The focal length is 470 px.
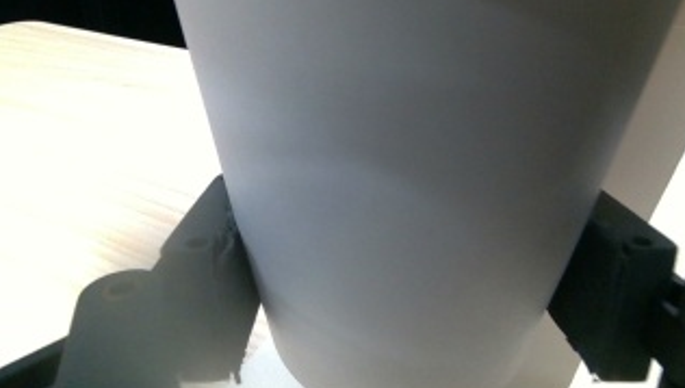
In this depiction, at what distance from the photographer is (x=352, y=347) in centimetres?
7.3

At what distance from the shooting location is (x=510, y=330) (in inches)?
2.92

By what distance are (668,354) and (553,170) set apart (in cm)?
3.8

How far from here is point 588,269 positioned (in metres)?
0.077

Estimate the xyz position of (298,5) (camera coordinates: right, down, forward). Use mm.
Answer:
(-4, -17, 43)

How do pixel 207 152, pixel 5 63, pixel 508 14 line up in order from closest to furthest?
pixel 508 14, pixel 207 152, pixel 5 63

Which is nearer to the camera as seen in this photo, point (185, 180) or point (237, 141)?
point (237, 141)

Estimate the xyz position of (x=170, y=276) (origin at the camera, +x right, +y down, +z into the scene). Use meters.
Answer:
(-0.026, 0.012, 0.071)

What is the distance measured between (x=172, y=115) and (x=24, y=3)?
0.654 metres

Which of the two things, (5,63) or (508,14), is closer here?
(508,14)

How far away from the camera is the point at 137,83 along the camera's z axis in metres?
0.421

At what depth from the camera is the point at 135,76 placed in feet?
1.427

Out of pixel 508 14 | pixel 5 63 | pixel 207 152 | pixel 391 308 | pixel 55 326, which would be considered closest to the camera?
pixel 508 14

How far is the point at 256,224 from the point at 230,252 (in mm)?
12

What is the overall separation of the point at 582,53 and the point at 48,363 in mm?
75

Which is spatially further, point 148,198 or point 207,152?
point 207,152

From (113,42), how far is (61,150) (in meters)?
0.258

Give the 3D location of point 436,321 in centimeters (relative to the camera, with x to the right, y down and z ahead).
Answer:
(1.3, 1.8, 6.7)

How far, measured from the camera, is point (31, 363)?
2.50 inches

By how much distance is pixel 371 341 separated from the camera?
71 millimetres

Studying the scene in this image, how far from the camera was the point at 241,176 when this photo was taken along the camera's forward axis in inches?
2.53

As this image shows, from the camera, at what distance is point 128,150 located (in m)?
0.319
